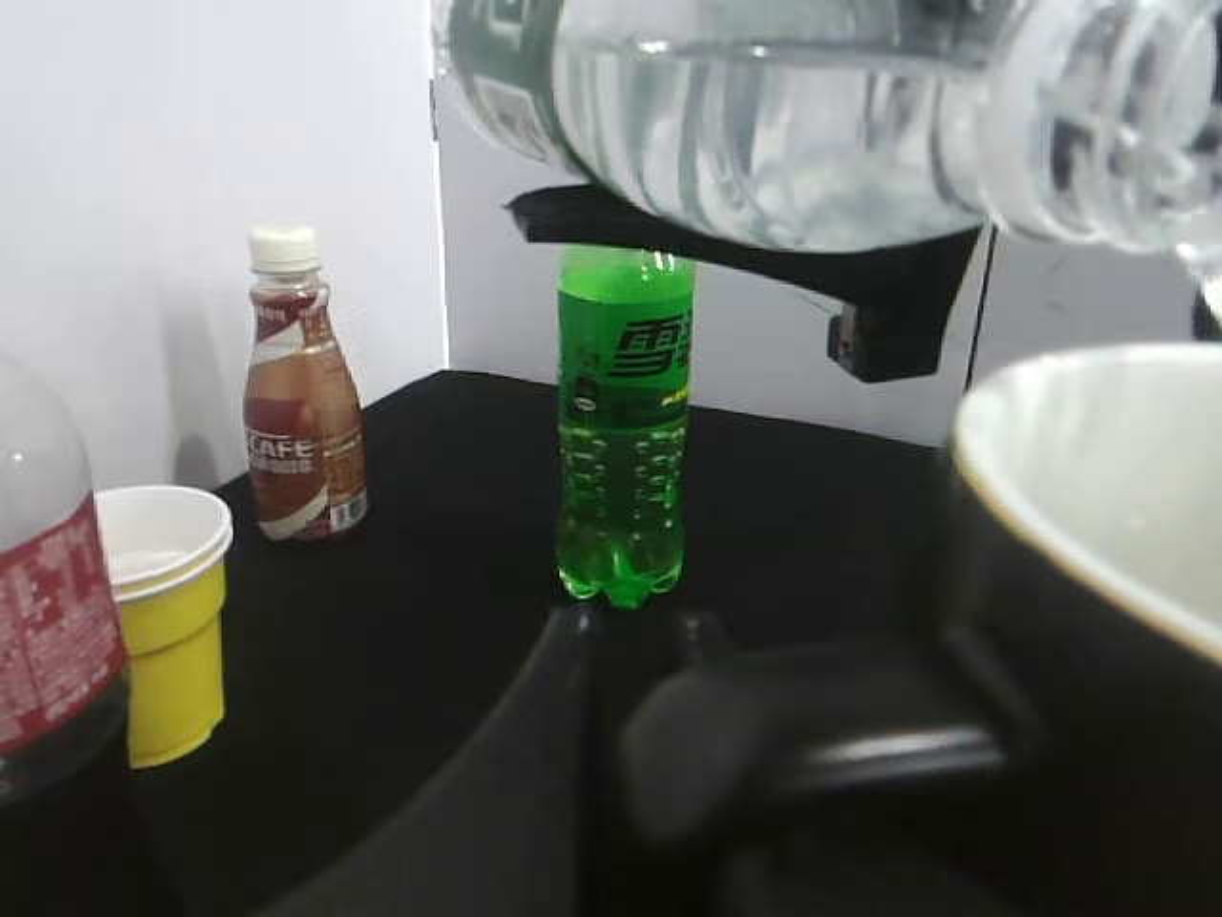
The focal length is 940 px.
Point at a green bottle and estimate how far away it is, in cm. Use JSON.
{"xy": [625, 423], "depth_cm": 41.9}
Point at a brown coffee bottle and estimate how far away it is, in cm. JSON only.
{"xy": [302, 402], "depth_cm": 48.1}
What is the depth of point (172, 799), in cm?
33.4
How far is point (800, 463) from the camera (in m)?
0.620
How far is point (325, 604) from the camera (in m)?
0.451
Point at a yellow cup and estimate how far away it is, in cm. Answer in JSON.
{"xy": [168, 612], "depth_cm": 32.5}
